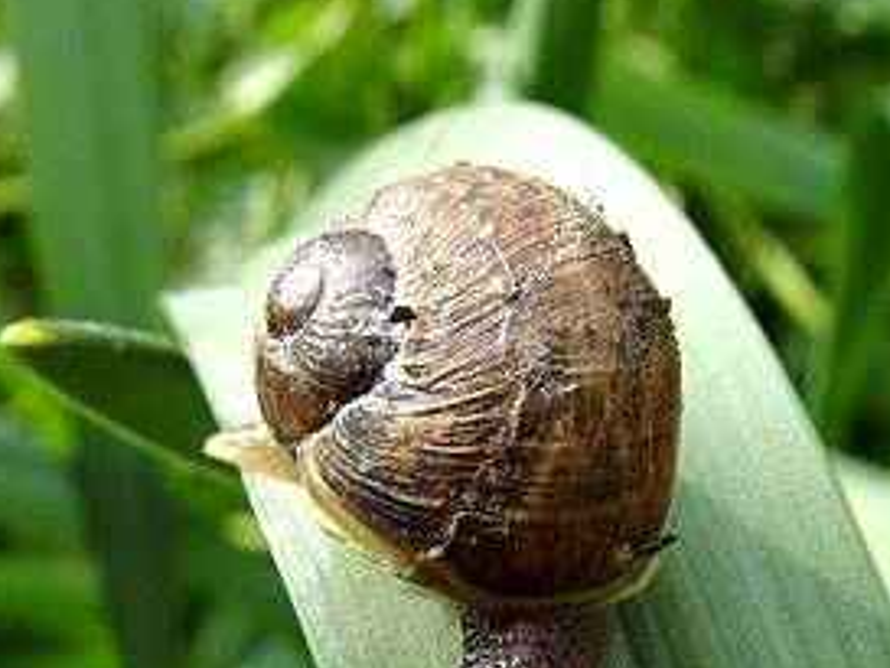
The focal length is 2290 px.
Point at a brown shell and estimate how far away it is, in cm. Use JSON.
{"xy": [487, 392], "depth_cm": 13.2}
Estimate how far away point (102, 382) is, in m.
0.14
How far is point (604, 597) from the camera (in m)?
0.13
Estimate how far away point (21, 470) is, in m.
0.20
